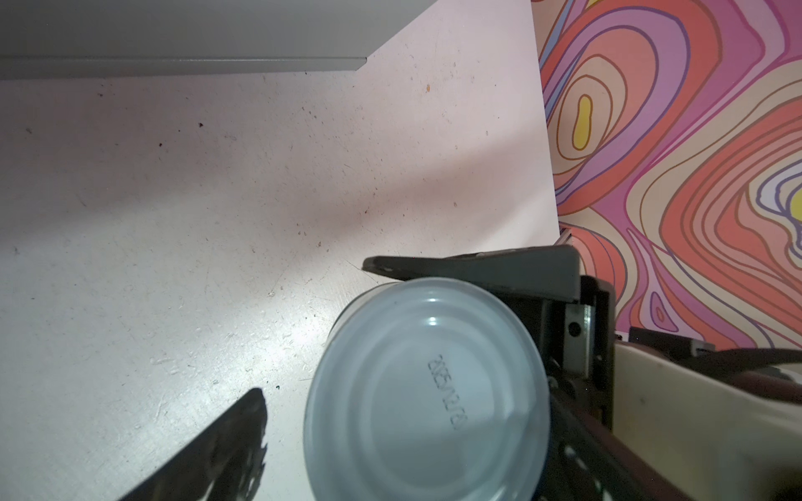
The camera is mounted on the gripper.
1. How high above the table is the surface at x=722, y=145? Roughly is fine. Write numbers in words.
two hundred thirty millimetres
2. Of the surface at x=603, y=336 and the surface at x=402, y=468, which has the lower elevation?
the surface at x=402, y=468
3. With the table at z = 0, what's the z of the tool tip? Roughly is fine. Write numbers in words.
one hundred seventy-two millimetres
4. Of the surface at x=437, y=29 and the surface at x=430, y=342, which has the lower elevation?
the surface at x=437, y=29
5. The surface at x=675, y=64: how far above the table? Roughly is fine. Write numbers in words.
one hundred seventy-six millimetres
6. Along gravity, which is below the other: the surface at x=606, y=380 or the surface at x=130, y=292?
the surface at x=130, y=292
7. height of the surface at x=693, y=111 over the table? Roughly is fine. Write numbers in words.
one hundred ninety-eight millimetres
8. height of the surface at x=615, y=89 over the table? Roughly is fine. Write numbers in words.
ninety-eight millimetres
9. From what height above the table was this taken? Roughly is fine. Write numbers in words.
two hundred forty-one millimetres
